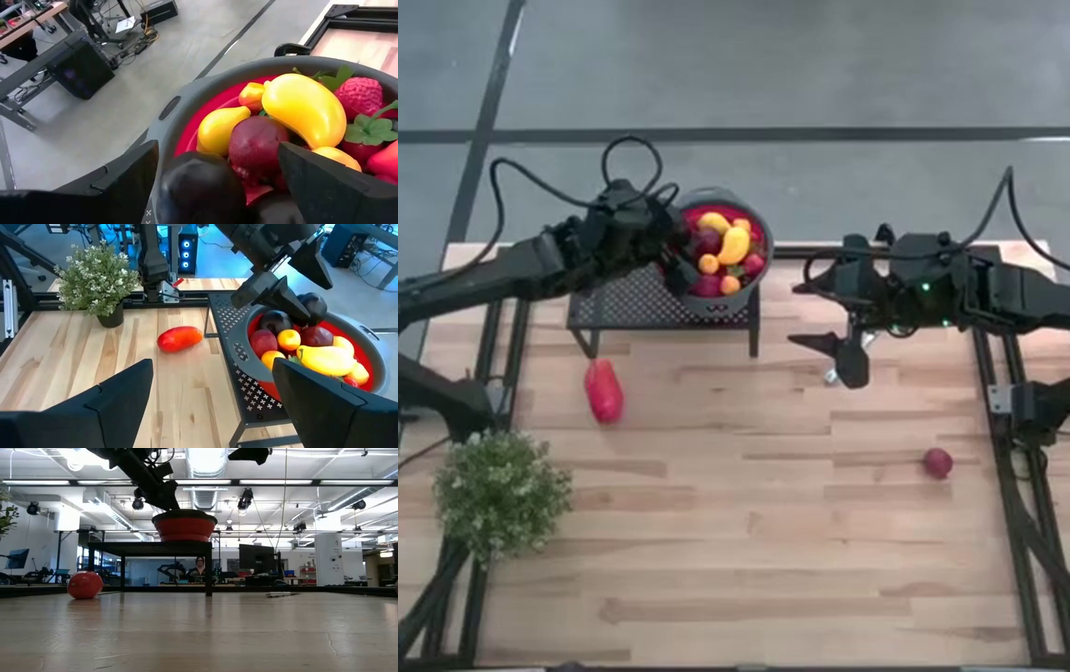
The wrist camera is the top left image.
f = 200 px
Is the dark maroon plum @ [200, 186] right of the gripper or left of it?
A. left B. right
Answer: A
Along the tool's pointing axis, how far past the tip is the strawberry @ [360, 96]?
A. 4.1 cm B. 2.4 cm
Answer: A
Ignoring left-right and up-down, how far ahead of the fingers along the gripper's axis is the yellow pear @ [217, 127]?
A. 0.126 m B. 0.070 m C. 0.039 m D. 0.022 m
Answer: B
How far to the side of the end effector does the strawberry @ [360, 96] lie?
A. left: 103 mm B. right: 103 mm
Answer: B
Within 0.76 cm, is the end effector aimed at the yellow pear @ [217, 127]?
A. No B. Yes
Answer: A
